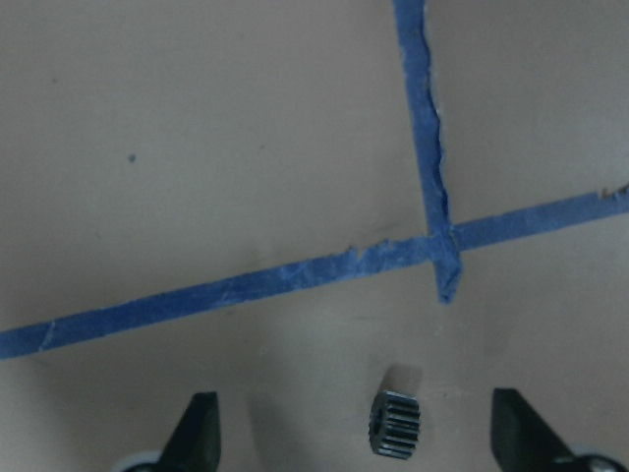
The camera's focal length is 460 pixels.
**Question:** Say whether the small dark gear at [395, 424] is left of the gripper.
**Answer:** No

